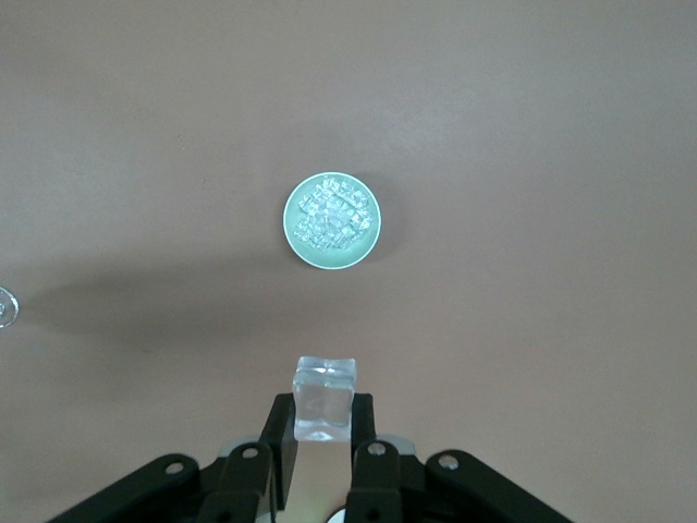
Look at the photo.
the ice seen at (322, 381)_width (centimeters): 2
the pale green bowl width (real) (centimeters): 14
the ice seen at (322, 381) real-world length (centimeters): 3
